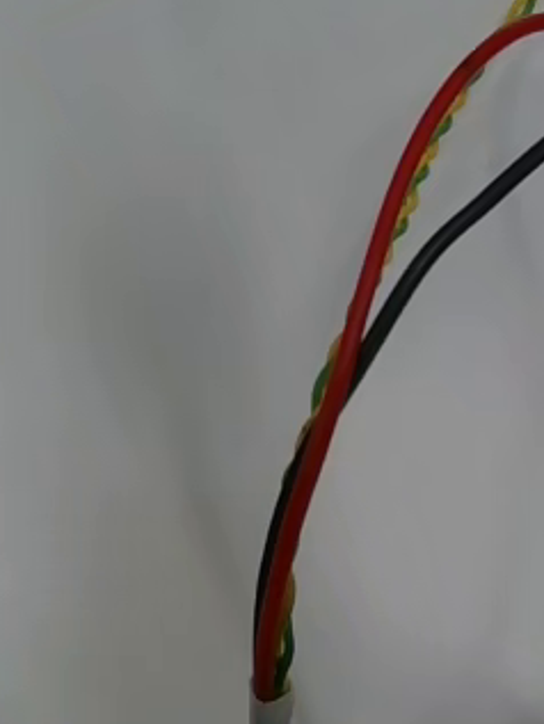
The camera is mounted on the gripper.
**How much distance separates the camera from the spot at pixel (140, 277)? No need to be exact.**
The spot at pixel (140, 277) lies at roughly 135 mm from the camera.

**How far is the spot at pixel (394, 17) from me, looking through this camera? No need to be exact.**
The estimated depth of the spot at pixel (394, 17) from the camera is 120 mm.

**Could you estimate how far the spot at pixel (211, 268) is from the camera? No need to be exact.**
In this image, the depth of the spot at pixel (211, 268) is roughly 134 mm.

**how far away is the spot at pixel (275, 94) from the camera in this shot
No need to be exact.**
From where the picture was taken, the spot at pixel (275, 94) is about 125 mm away.

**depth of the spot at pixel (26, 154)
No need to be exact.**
The estimated depth of the spot at pixel (26, 154) from the camera is 131 mm.

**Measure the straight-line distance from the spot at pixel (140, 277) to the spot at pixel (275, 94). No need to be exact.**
Going straight from the spot at pixel (140, 277) to the spot at pixel (275, 94) covers 33 mm.

